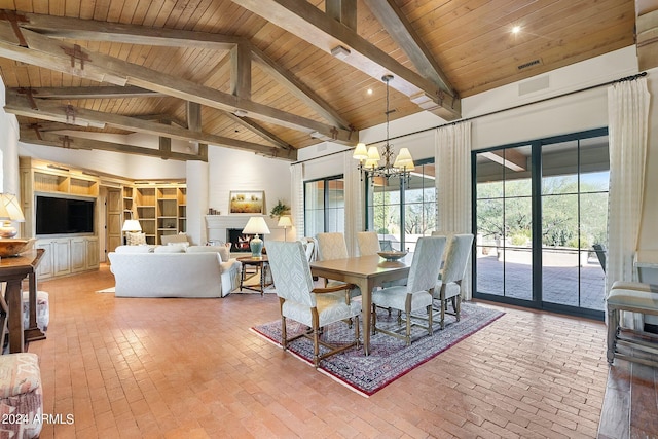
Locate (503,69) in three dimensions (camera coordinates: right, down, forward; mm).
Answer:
(2389, -2058, 4254)

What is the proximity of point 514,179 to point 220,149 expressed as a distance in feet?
24.9

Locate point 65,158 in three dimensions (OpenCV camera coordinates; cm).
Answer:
(-636, -146, 748)

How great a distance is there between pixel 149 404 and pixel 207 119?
7170 millimetres

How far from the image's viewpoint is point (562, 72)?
3.96 m

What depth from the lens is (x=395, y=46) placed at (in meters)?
4.35

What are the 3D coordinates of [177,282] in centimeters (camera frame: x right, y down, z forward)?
(-245, 101, 502)

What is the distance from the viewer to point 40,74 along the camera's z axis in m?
4.71

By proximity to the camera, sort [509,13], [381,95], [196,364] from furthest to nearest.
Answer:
1. [381,95]
2. [509,13]
3. [196,364]

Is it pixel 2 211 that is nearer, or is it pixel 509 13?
pixel 2 211

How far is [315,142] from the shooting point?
7.82 metres

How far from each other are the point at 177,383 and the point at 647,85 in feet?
17.9

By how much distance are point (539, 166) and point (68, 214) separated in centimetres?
952

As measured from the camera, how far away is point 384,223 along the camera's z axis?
21.1 ft

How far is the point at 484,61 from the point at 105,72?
474 centimetres

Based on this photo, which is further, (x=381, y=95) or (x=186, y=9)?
(x=381, y=95)

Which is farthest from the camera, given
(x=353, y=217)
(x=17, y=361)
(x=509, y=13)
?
(x=353, y=217)

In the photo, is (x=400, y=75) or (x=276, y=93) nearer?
(x=400, y=75)

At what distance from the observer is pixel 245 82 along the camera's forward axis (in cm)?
484

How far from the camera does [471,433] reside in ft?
6.09

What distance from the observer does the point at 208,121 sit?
8.01m

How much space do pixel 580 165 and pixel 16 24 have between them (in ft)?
21.5

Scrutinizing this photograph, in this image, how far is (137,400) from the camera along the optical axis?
2.21m
